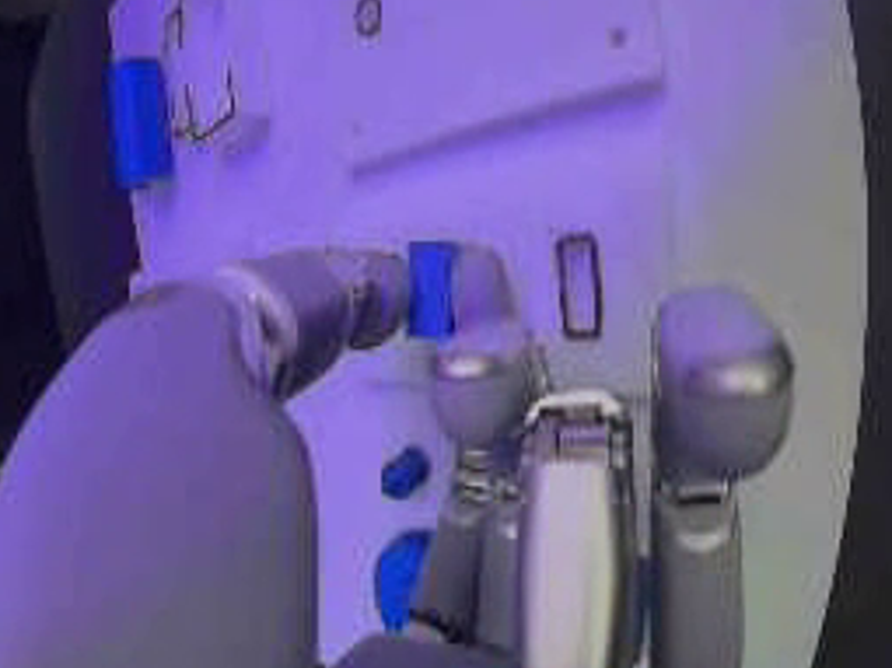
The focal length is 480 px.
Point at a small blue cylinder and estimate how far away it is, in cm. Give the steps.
Position in the image: (134, 85)
Opposite edges: (135, 57), (143, 183)
Apparent size = sqrt((143 - 135)**2 + (183 - 57)**2) = 126 px
Actual size ~ 6.1 cm
Distance from the camera = focal length * actual size / apparent size = 480 * 6.1 / 126 = 23.2 cm
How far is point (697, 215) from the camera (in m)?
0.11
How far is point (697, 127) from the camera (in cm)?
10.2
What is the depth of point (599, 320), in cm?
12.5
